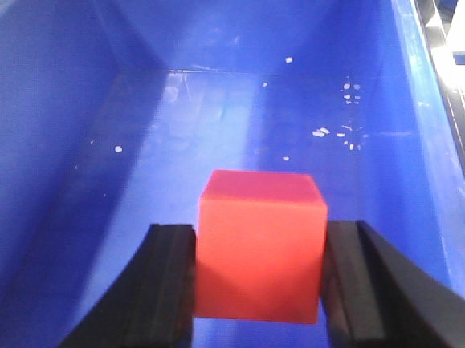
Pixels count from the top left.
Teleop here, how wide is the small matte bright red cube so I can set the jaws? Roughly is fine. 0.03 metres or so.
Depth of the small matte bright red cube from the viewer? Roughly is fine. Roughly 0.10 metres from the viewpoint.
